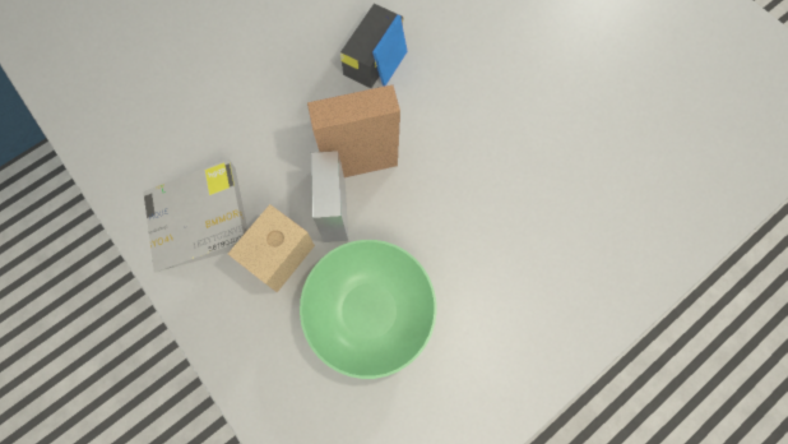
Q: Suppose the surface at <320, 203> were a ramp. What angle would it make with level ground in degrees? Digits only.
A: 0
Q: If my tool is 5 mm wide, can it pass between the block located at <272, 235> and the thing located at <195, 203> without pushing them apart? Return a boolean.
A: True
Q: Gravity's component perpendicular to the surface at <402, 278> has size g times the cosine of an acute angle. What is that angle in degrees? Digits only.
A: 44
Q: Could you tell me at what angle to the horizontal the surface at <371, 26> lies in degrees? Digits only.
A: 0
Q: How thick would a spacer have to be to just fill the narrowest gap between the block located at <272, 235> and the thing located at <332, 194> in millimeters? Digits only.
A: 13
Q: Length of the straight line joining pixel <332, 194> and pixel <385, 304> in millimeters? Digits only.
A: 165
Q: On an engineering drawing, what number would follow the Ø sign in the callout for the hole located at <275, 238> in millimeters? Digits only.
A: 21
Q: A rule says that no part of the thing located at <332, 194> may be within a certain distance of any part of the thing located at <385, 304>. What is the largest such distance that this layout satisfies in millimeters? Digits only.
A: 15
